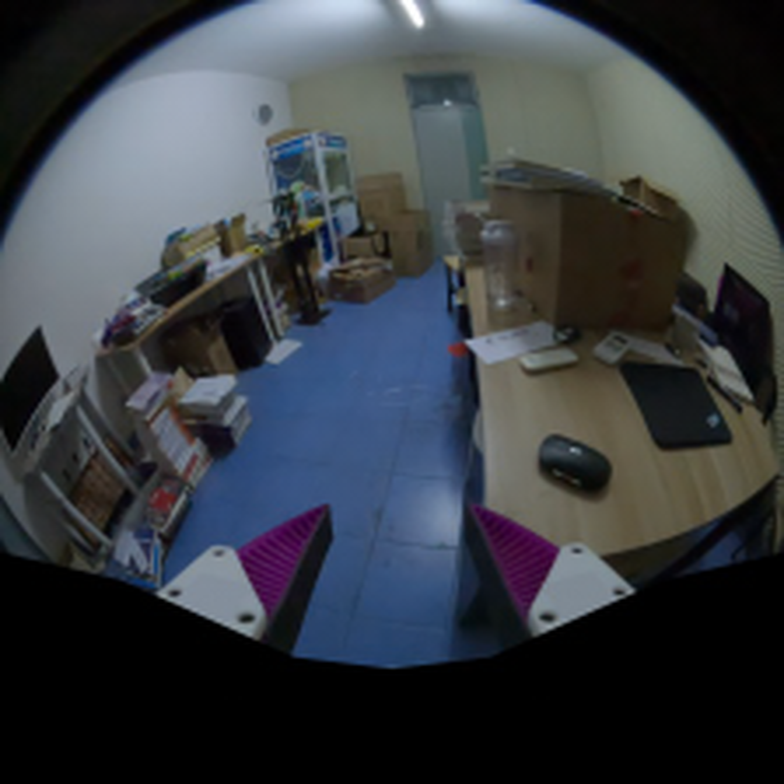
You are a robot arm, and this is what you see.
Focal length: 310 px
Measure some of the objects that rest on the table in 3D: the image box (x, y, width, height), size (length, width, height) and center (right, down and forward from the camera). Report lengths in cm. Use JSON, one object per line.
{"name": "black computer mouse", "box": [539, 434, 73, 56], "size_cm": [9.8, 4.8, 3.0], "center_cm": [21.8, 9.1, 31.4]}

